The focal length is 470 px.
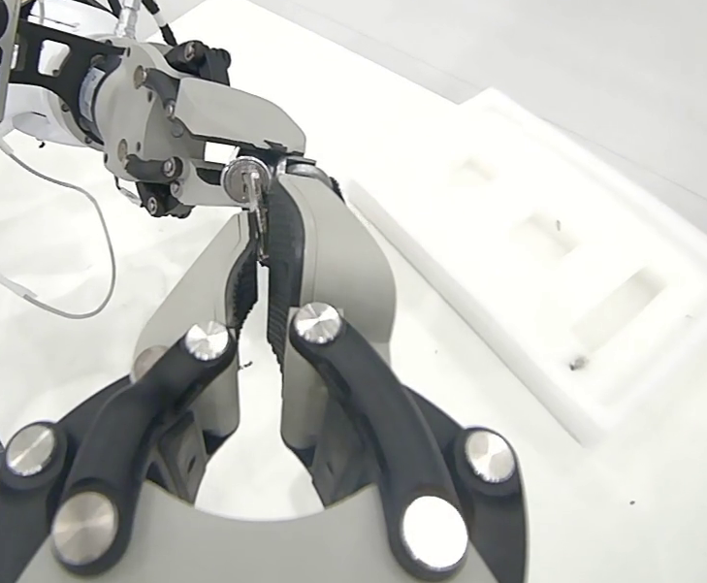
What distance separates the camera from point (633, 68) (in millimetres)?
1431

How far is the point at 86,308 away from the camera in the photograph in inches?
17.66

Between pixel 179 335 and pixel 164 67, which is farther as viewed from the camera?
pixel 164 67

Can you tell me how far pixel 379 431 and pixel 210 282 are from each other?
5.0cm

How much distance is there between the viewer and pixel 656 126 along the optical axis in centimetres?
133.2

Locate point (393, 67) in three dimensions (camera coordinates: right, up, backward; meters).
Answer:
(0.128, 0.723, -1.464)

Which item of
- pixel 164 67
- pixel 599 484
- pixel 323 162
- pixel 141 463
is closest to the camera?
pixel 141 463

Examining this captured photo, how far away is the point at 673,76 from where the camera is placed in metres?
1.413

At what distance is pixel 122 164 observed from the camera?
22.1 cm

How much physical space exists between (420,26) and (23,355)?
1590 mm

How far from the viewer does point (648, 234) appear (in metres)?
0.448

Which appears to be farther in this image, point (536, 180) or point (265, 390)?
point (536, 180)

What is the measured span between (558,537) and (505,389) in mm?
108

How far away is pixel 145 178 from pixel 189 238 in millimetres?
285

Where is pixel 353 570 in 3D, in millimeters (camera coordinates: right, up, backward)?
(-1, -34, -62)

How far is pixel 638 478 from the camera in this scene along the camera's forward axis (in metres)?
0.401

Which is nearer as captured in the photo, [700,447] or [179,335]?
[179,335]

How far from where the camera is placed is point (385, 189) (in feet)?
1.503

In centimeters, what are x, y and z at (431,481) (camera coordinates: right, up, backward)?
(1.0, -2.6, -7.0)

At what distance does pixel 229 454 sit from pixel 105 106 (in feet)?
0.971

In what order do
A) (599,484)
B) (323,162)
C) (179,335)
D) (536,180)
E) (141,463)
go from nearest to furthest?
(141,463)
(179,335)
(599,484)
(536,180)
(323,162)

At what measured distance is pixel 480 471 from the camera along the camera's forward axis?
75mm

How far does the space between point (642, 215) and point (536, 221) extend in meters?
0.095
